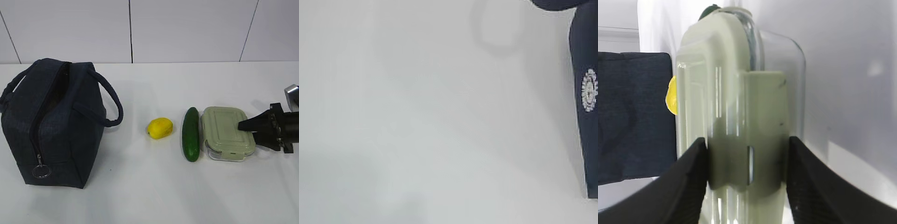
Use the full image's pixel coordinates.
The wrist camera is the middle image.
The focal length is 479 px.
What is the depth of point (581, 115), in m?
0.421
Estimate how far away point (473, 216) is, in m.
0.379
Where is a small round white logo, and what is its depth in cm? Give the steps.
Pixel: (590, 89)
Edges: (587, 112), (591, 69)
Size in pixels = sqrt((591 - 587)^2 + (112 - 69)^2) = 43 px
True size: about 3.5 cm
Depth = focal length * true size / size in pixels = 479 * 3.5 / 43 = 39.0 cm
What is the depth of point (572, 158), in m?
0.412
